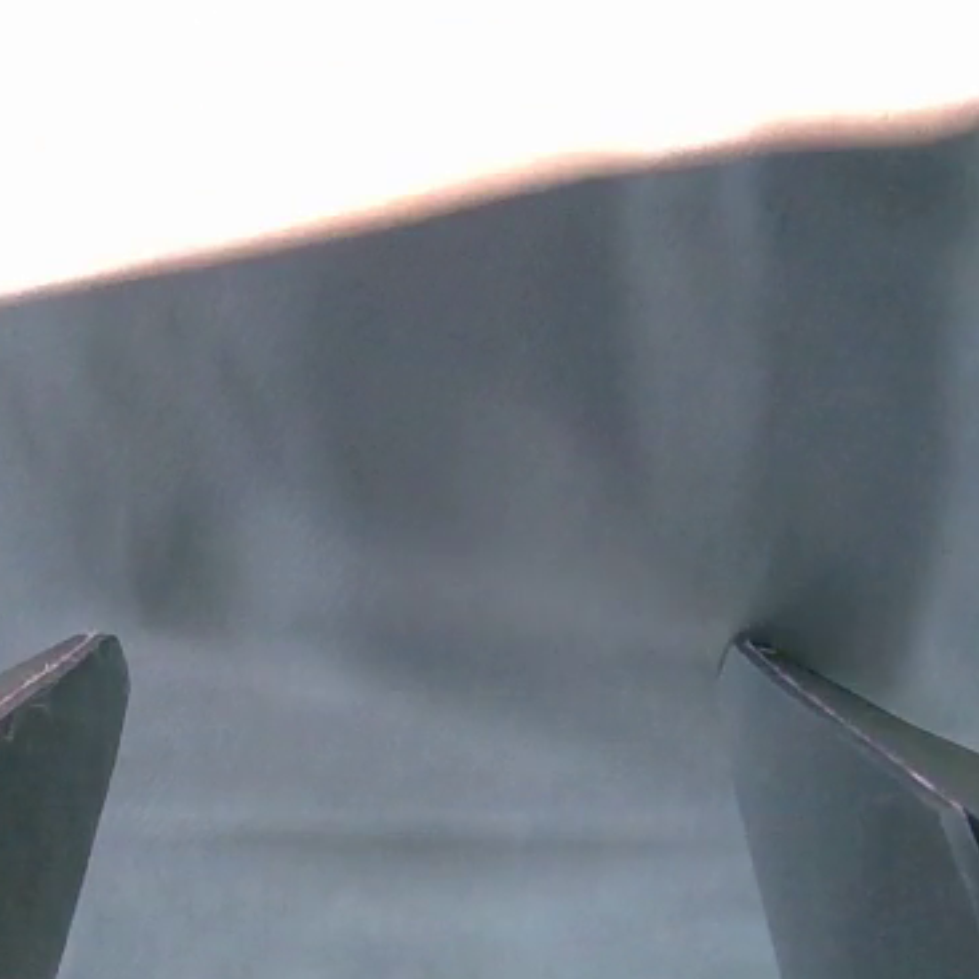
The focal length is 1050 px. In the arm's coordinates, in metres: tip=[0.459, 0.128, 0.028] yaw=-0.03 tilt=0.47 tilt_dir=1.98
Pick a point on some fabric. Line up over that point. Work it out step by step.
Fabric: pixel (425, 508)
Spot straight below the gripper: (431, 621)
Error right in the image ≈ -0.002 m
Error up in the image ≈ 0.020 m
Image right, in the arm's axes = (cos(yaw), sin(yaw)) = (cos(-0.03), sin(-0.03)) = (1.000, -0.030)
Image up, in the arm's axes = (-sin(yaw), cos(yaw)) = (0.030, 1.000)
Move = error right × image right + error up × image up = -0.002 × (1.000, -0.030) + 0.020 × (0.030, 1.000) = (-0.001, 0.020) m
New position = tip + move = (0.459, 0.128) + (-0.001, 0.020) = (0.458, 0.148) m
Distance to move = √((-0.001)² + 0.020²) = 0.02002 m
Lined up already (within 0.02 m)? 0.02002 ≥ 0.02, so no
